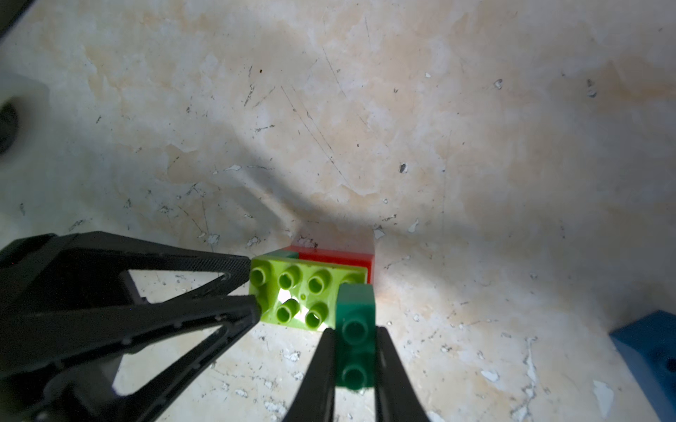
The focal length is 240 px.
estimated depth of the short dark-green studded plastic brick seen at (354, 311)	0.080 metres
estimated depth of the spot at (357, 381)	0.071 metres
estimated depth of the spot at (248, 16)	0.187 metres
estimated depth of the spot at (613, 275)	0.142 metres
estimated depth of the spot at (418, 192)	0.161 metres
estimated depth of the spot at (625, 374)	0.140 metres
